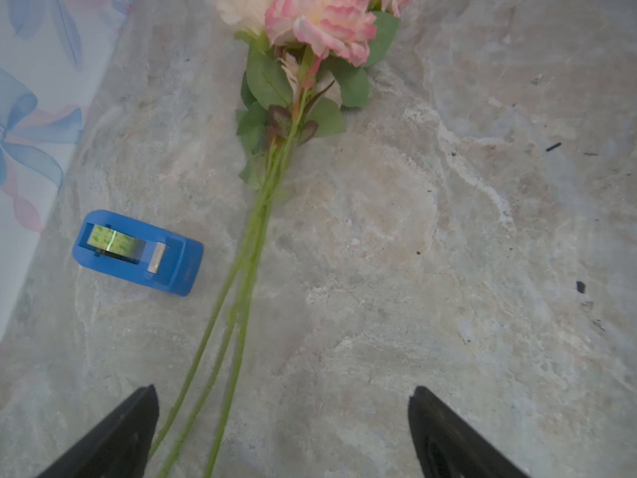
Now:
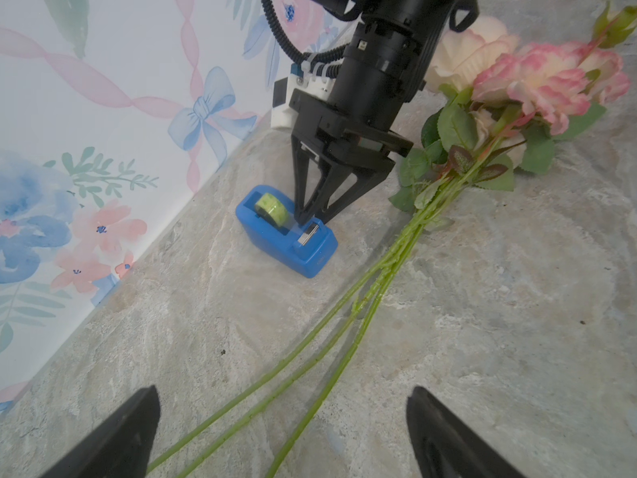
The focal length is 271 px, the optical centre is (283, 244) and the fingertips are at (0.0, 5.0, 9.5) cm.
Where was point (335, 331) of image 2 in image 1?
[222, 345]
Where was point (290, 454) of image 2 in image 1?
out of view
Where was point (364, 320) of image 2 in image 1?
[241, 324]
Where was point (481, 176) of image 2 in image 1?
[301, 136]
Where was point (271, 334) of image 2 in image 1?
[163, 373]
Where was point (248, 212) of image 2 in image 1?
[85, 252]
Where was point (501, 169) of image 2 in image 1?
[315, 124]
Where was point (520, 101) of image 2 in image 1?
[307, 43]
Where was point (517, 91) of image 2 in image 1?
[302, 31]
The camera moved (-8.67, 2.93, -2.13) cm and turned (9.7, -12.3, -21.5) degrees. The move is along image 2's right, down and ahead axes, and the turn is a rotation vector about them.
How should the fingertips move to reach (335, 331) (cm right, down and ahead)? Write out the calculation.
Same point in image 1: (222, 345)
Lens distortion: small
Corrected for the turn = (222, 345) rotated by (-9.7, 12.3, 21.5) degrees = (236, 374)
Disparity in x = 236 - 335 = -99 px
Pixels from centre = 236 - 283 = -47 px
Depth = (focal length * move right - pixels from centre * move ahead) / disparity = (271 * (-8.67) - (-47) * (-2.13)) / (-99) = (-2349.57 - 100.11) / (-99) = -2449.68 / (-99) = 24.7 cm
Right of the camera ≈ 4.8 cm
Down from the camera ≈ 7.4 cm
Offset = (right, down, depth) - fingertips = (4.8, 7.4, 24.7) - (0.0, 5.0, 9.5) = (4.8, 2.4, 15.2) cm
Would the fingertips close on that exact spot? no
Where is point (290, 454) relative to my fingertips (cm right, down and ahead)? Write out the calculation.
Same point in image 1: out of view, so can't triangulate
Depth by eye ≈ 21.5 cm
Right of the camera ≈ 0.6 cm
Down from the camera ≈ 15.6 cm
Offset = (right, down, depth) - fingertips = (0.6, 15.6, 21.5) - (0.0, 5.0, 9.5) = (0.6, 10.6, 12.0) cm
Would the fingertips close on that exact spot? no
